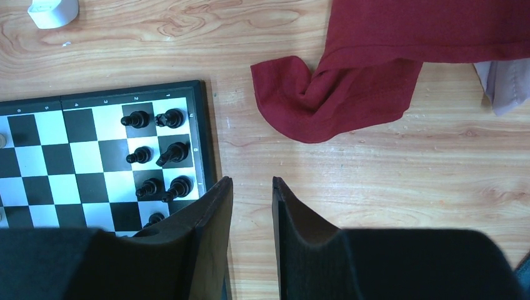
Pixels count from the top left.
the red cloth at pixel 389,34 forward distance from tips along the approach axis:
88 mm
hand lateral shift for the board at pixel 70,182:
190 mm to the left
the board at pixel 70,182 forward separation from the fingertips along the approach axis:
67 mm
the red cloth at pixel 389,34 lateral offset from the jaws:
88 mm to the right
